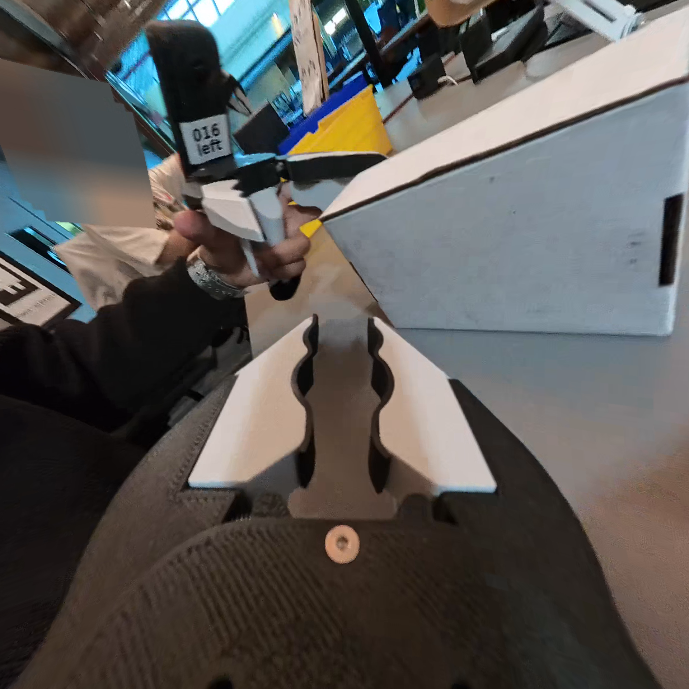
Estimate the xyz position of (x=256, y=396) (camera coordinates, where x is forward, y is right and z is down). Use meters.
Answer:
(0.086, -0.026, 0.015)

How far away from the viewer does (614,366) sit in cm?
13.7

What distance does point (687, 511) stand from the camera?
3.92 inches

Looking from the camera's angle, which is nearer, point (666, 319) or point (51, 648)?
point (51, 648)

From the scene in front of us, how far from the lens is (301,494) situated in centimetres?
20.0

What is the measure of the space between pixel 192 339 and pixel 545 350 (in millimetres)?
356

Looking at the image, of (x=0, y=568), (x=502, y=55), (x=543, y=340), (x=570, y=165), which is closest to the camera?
(x=570, y=165)

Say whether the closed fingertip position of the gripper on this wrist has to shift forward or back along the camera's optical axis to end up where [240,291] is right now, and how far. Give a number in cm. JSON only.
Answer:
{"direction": "forward", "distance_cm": 18.0}

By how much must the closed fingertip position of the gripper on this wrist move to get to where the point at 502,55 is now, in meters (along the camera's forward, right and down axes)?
(0.298, 0.246, -0.436)

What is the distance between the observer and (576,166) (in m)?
0.095

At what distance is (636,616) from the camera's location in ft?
0.306

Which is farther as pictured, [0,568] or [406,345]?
[0,568]

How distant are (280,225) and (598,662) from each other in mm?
272

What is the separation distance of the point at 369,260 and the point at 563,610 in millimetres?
174

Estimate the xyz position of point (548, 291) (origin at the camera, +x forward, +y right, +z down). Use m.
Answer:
(0.140, 0.099, -0.026)

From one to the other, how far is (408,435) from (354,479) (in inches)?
4.96

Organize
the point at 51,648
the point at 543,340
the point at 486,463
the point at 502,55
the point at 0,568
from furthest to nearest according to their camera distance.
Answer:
1. the point at 502,55
2. the point at 0,568
3. the point at 543,340
4. the point at 486,463
5. the point at 51,648

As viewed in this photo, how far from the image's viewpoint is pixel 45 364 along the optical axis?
0.321m

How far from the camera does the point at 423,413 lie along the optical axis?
0.263ft

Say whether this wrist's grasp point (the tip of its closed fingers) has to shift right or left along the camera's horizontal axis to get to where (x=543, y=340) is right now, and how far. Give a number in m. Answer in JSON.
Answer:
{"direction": "right", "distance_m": 0.113}

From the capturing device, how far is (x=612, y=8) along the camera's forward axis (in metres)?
0.244

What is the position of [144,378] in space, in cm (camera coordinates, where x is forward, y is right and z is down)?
(36.3, -25.1, 4.3)

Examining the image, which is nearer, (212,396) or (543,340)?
(212,396)

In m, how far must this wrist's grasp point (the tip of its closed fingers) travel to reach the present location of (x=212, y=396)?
0.083

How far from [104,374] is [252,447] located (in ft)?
1.243

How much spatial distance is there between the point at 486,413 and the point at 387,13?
5.344 m

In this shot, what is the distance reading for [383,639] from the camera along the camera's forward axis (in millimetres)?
40
